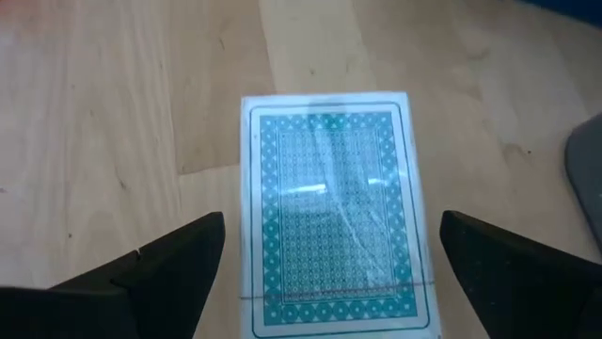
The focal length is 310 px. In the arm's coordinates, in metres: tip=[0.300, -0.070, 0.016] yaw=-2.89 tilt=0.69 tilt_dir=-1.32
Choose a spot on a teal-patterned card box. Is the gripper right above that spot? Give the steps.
Teal-patterned card box: pixel (329, 207)
Spot straight below the gripper: (328, 228)
Error right in the image ≈ 0.001 m
Error up in the image ≈ 0.008 m
Image right, in the arm's axes = (cos(yaw), sin(yaw)) = (cos(-2.89), sin(-2.89)) = (-0.969, -0.249)
Image up, in the arm's axes = (-sin(yaw), cos(yaw)) = (0.249, -0.969)
Move = error right * image right + error up * image up = 0.001 * (-0.969, -0.249) + 0.008 * (0.249, -0.969) = (0.001, -0.008) m
New position = tip + move = (0.300, -0.070) + (0.001, -0.008) = (0.301, -0.078) m
Length of the move = sqrt(0.001^2 + (-0.008)^2) = 0.008 m
Lined up (within 0.02 m)? 0.008 < 0.02, so yes
